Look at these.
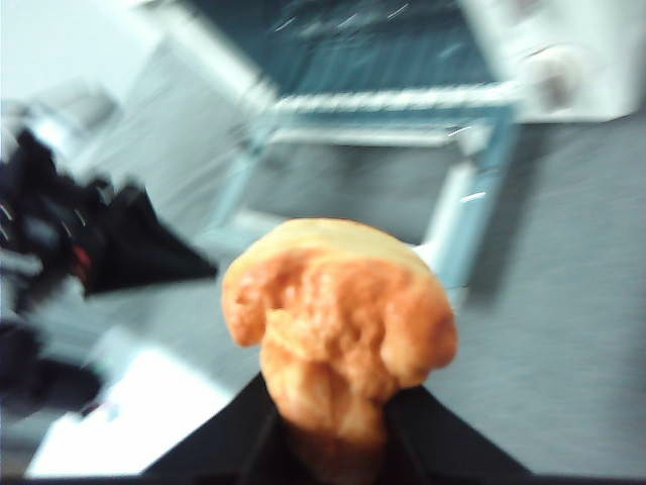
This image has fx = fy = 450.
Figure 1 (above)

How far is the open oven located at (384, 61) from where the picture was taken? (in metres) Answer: From the lens, the open oven located at (384, 61) is about 0.461 meters away.
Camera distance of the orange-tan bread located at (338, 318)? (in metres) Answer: The orange-tan bread located at (338, 318) appears at a camera distance of 0.078 meters.
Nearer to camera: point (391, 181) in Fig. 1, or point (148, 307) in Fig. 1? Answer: Comparing point (391, 181) in Fig. 1 with point (148, 307) in Fig. 1, the nearer to the camera is point (391, 181) in Fig. 1.
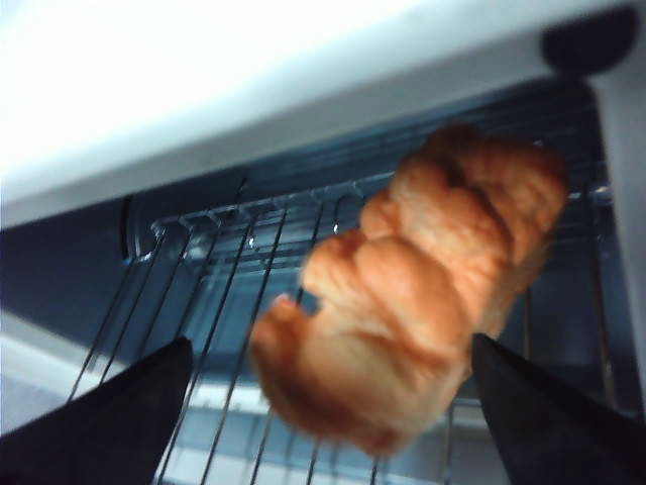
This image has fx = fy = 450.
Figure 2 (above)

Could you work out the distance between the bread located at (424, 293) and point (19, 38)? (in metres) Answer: The straight-line distance between the bread located at (424, 293) and point (19, 38) is 0.120 meters.
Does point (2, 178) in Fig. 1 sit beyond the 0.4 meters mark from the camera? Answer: no
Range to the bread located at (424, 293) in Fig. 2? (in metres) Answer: The image puts the bread located at (424, 293) in Fig. 2 at a depth of 0.113 meters.
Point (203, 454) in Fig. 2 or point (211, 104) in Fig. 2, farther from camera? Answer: Of point (203, 454) in Fig. 2 and point (211, 104) in Fig. 2, the camera is farther from point (203, 454) in Fig. 2.
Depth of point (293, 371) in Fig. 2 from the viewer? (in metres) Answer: Along the camera's viewing axis, point (293, 371) in Fig. 2 is 0.129 meters out.
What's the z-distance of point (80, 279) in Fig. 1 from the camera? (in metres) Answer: Relative to the camera, point (80, 279) in Fig. 1 sits at a depth of 0.301 meters.
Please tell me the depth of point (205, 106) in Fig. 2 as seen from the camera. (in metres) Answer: The camera is separated from point (205, 106) in Fig. 2 by 0.071 meters.
